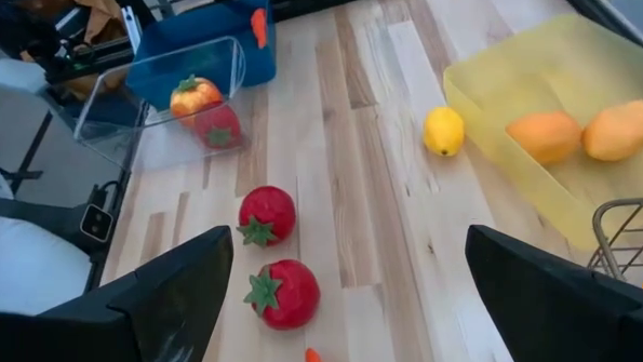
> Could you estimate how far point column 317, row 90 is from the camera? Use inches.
22.4 in.
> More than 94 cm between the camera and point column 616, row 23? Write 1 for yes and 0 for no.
0
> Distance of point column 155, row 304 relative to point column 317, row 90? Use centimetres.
53.3 cm.
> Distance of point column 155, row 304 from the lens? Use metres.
0.064 m.
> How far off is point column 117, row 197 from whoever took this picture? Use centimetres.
53.5 cm.
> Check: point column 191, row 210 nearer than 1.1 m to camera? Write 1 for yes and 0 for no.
1
